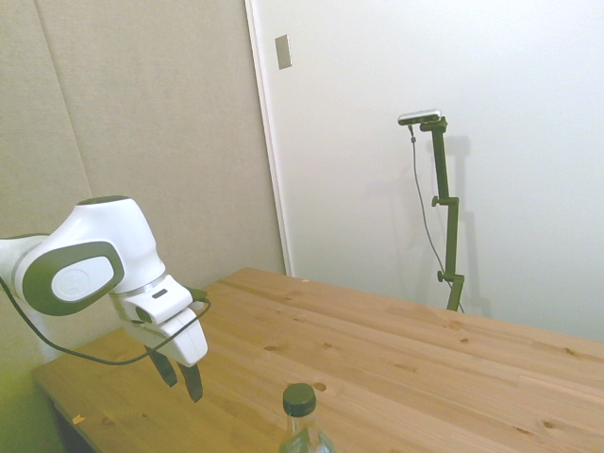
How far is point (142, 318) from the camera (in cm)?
51.5
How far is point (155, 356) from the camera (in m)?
0.625
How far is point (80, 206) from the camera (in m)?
0.489
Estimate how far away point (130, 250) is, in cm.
50.8
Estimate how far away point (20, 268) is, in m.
0.443
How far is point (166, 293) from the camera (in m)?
0.528
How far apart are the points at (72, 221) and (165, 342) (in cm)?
21.1
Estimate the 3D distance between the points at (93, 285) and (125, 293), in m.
0.061
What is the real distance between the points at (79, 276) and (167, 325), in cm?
12.7
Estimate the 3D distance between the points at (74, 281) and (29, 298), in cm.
4.8
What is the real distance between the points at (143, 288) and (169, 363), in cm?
19.4
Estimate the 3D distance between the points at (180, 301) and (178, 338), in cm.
5.0
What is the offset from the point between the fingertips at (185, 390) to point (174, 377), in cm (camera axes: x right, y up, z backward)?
-2.8, 1.2, -2.6
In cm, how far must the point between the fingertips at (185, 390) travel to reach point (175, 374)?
4.2
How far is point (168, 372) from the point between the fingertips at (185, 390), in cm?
4.6
